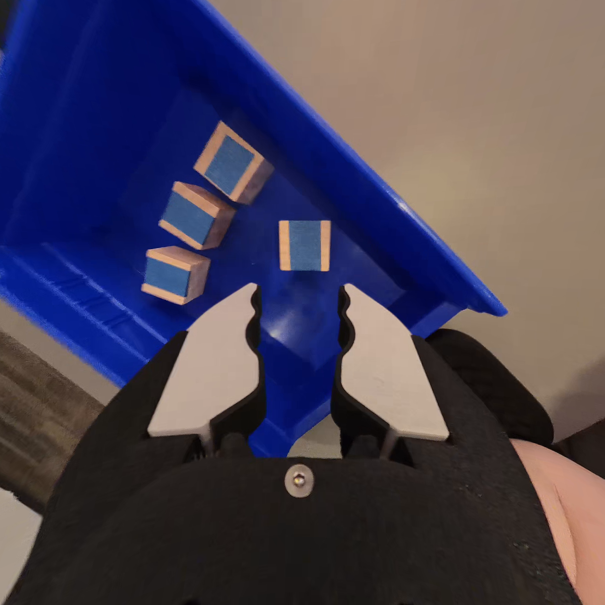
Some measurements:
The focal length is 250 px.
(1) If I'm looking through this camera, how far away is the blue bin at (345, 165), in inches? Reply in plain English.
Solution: Around 5.3in.
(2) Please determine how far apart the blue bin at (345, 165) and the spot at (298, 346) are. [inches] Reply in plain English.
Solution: Roughly 7.2in in a straight line.
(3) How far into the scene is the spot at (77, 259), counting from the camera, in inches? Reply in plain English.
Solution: It's 8.8in away.
